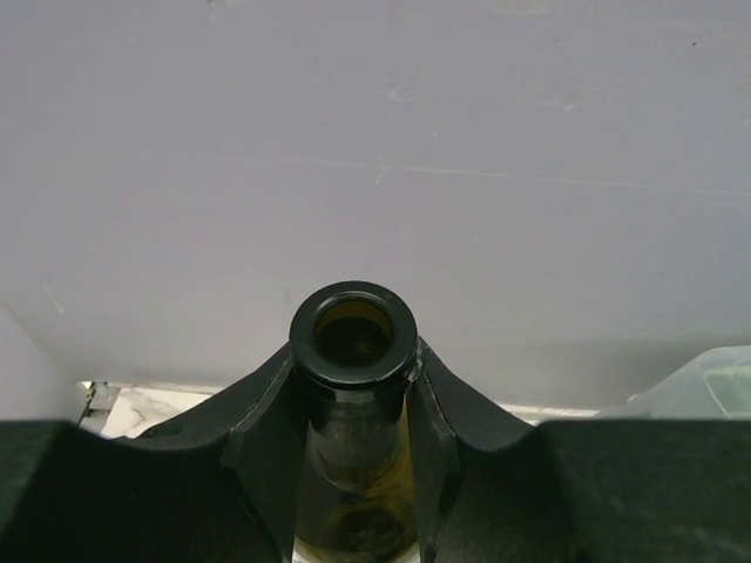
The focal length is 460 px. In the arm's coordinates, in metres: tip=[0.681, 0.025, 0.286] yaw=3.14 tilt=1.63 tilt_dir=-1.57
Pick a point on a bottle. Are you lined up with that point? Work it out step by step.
Bottle: at (353, 333)
Spot straight below the gripper: (358, 345)
Offset right in the image ≈ -0.002 m
Offset up in the image ≈ -0.010 m, ignoring height (the point only appears above the landing spot because of the viewpoint)
Image right, in the arm's axes = (cos(yaw), sin(yaw)) = (cos(3.14), sin(3.14)) = (-1.000, 0.002)
Image up, in the arm's axes = (-sin(yaw), cos(yaw)) = (-0.002, -1.000)
Move = offset right · image right + offset up · image up = -0.002 · (-1.000, 0.002) + (-0.010) · (-0.002, -1.000) = (0.002, 0.010) m
New position = tip + move = (0.681, 0.025) + (0.002, 0.010) = (0.683, 0.035) m
Length of the move = √(0.002² + 0.010²) = 0.010 m
Lined up (within 0.02 m)? 0.010 < 0.02, so yes
